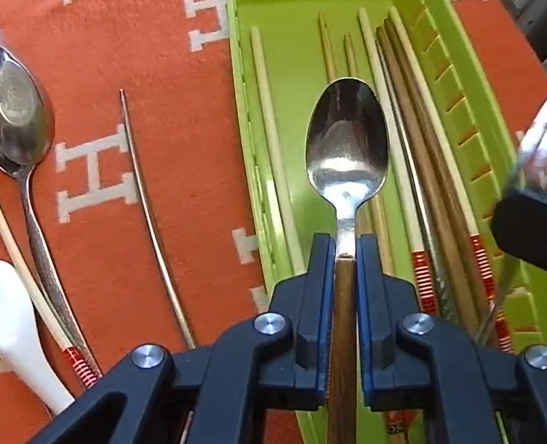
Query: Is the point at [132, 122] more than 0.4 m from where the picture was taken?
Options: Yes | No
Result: No
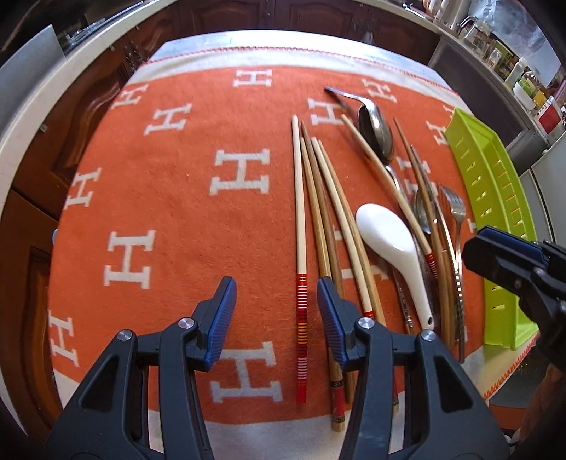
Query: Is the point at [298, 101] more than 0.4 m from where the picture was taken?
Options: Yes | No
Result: No
